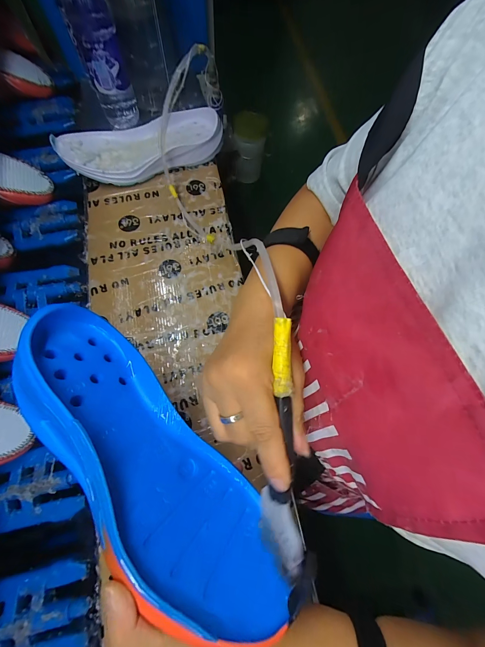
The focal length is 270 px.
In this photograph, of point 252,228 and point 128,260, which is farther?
point 252,228

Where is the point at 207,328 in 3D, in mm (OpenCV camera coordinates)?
(-52, 8, 398)

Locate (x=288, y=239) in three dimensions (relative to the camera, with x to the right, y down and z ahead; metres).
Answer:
(0.043, -0.080, 0.256)

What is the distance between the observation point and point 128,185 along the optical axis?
1.541 ft

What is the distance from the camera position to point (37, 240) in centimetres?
47.5

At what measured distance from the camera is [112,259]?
42.6 cm

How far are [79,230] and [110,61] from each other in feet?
0.867

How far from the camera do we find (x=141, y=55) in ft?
1.501

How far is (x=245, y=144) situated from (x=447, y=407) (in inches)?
26.48

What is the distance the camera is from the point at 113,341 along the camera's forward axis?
241 millimetres

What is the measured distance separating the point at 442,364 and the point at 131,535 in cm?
20.6

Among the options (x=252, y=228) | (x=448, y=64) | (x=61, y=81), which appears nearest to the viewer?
(x=448, y=64)

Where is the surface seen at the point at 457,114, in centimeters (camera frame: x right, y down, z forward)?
(11.4, -11.1, 14.3)

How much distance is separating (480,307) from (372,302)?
0.158ft

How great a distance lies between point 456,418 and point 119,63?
0.635m

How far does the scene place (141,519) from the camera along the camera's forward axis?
179 millimetres

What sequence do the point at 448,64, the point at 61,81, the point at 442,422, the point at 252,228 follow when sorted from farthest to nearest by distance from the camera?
the point at 252,228 → the point at 61,81 → the point at 448,64 → the point at 442,422

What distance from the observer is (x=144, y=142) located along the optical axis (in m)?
0.482

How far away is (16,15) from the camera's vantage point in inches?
20.02

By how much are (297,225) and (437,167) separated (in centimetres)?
15.5

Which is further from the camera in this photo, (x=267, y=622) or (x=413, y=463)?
(x=267, y=622)

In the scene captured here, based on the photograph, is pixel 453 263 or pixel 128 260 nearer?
pixel 453 263

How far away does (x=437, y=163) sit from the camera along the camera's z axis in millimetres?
147
